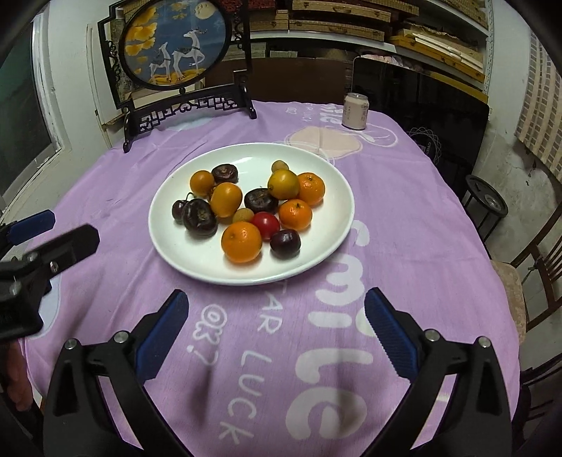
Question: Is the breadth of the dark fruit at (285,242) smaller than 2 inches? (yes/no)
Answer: yes

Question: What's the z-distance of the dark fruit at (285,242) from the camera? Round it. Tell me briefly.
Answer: 8 inches.

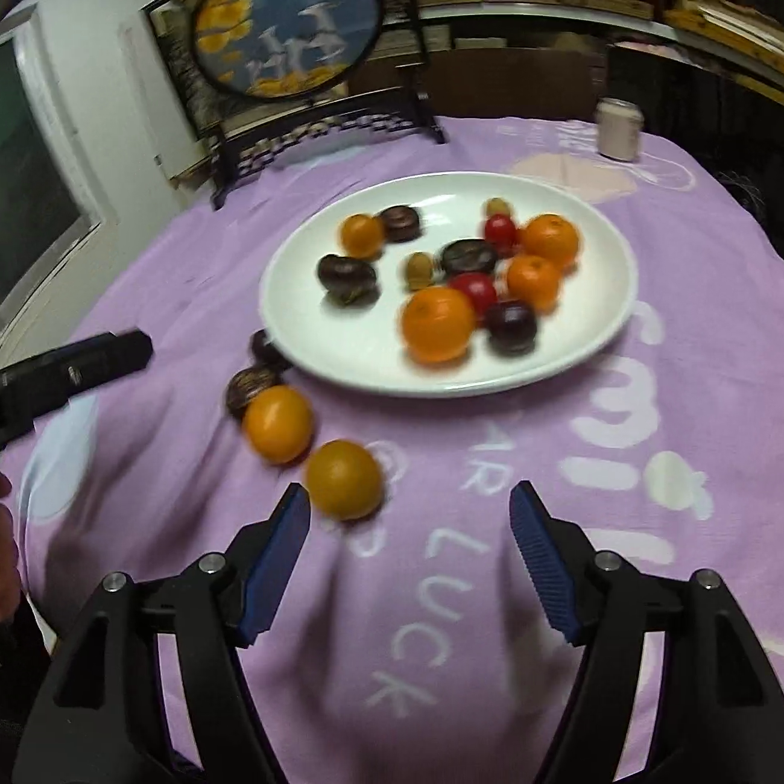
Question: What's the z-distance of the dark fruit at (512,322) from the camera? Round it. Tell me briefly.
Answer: 7 inches.

